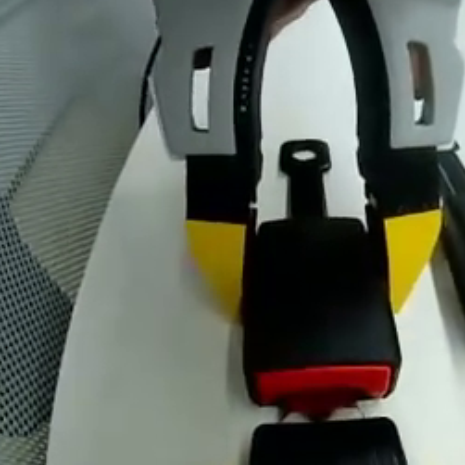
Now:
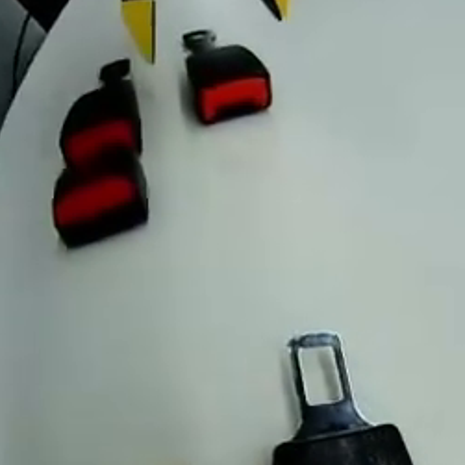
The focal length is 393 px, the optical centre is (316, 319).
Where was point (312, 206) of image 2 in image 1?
out of view
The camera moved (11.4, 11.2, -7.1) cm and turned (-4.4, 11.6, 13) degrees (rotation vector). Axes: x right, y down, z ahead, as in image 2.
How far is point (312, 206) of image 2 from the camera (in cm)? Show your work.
In image 1: out of view, so can't triangulate
Depth by eye ≈ 21.2 cm
